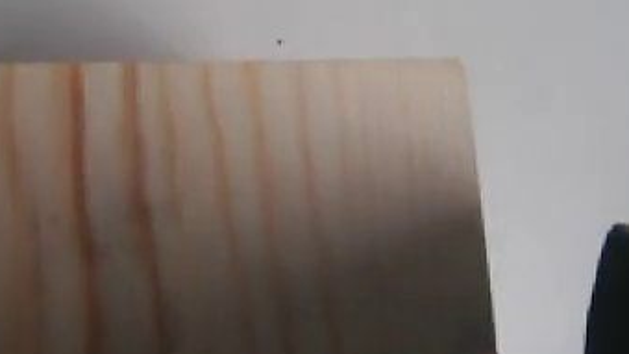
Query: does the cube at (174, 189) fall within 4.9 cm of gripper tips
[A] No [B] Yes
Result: B
